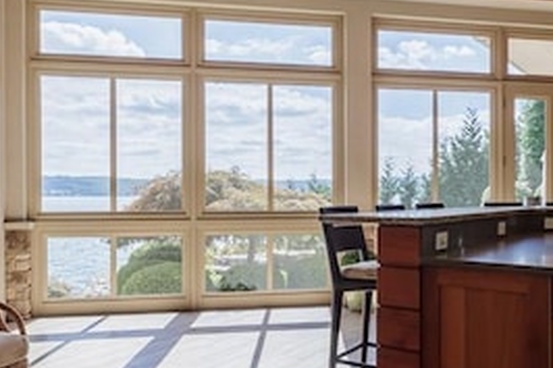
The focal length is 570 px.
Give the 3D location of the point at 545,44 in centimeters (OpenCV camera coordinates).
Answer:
(310, -158, 637)

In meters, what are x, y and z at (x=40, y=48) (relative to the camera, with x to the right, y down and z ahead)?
(-2.18, -1.25, 5.54)

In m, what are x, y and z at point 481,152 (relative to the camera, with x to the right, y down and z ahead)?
(2.30, -0.34, 6.19)

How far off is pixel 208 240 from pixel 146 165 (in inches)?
37.5

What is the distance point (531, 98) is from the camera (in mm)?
6248

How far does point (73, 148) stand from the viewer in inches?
220

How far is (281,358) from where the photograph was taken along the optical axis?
393cm

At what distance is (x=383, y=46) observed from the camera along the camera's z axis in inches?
238

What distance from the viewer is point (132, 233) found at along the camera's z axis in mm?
5605

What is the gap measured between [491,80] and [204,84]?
3122 mm

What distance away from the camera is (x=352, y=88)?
5866 millimetres

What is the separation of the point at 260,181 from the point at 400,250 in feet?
11.9

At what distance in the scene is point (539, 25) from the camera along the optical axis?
6190 millimetres

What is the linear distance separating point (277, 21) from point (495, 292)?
440cm

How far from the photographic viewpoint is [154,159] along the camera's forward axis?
5703mm

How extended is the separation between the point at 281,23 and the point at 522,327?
14.9 ft

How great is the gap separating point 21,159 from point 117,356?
2324 mm

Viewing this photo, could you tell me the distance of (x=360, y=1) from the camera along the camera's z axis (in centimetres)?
588
